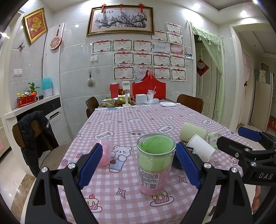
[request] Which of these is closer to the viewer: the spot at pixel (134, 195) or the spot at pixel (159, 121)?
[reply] spot at pixel (134, 195)
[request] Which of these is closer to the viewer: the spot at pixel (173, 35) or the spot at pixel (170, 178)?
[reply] spot at pixel (170, 178)
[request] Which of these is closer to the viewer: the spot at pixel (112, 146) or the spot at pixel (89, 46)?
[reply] spot at pixel (112, 146)
